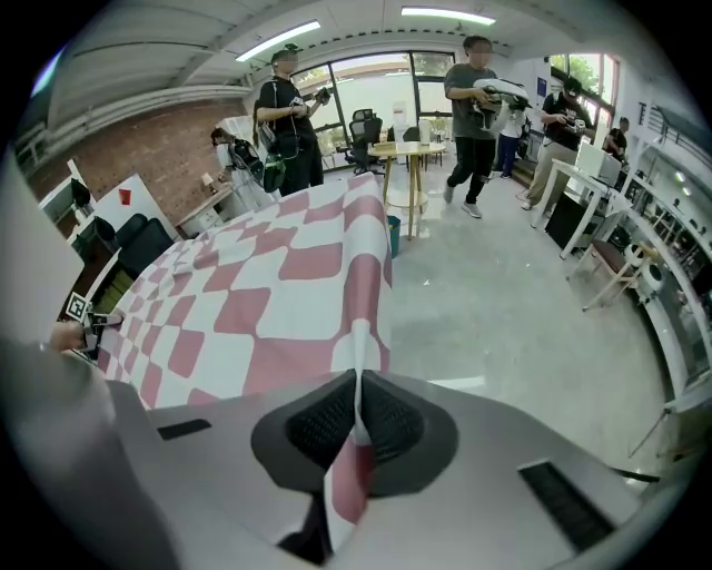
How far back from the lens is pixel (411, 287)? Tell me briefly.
The depth of pixel (411, 287) is 135.9 cm.
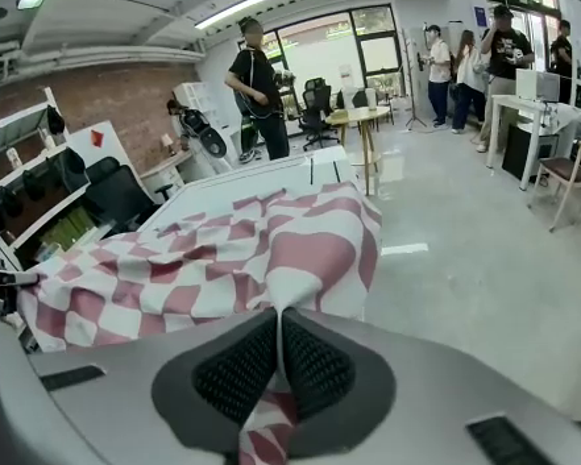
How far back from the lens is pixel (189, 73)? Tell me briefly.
The depth of pixel (189, 73) is 404.1 cm.
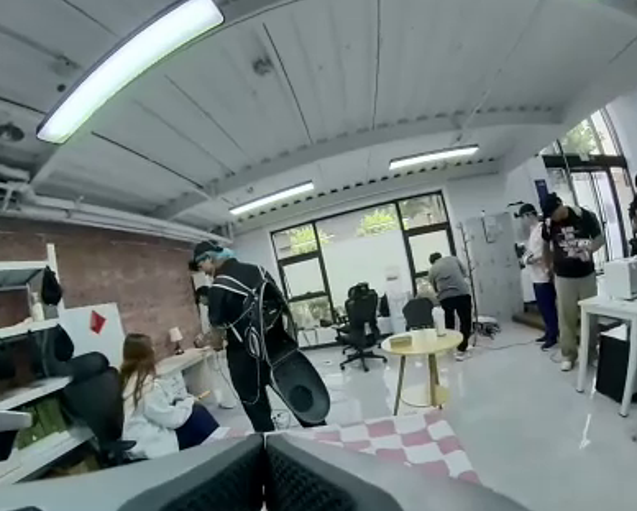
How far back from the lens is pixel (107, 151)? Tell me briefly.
The depth of pixel (107, 151) is 212.1 cm.
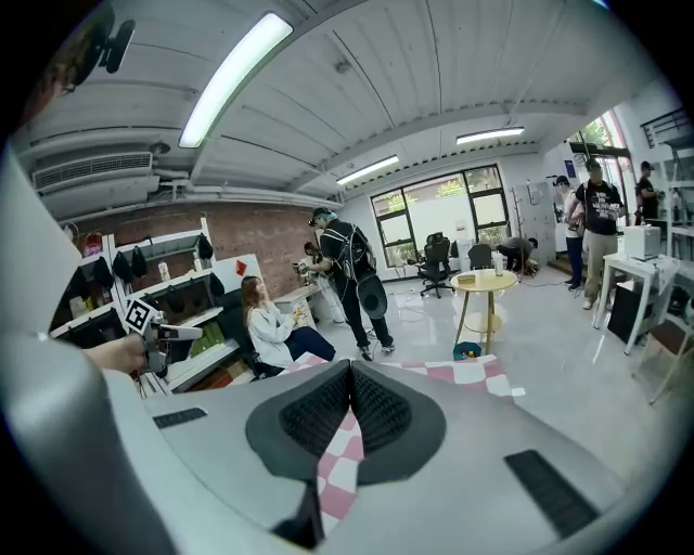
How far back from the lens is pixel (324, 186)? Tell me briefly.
The depth of pixel (324, 186) is 441.7 cm.
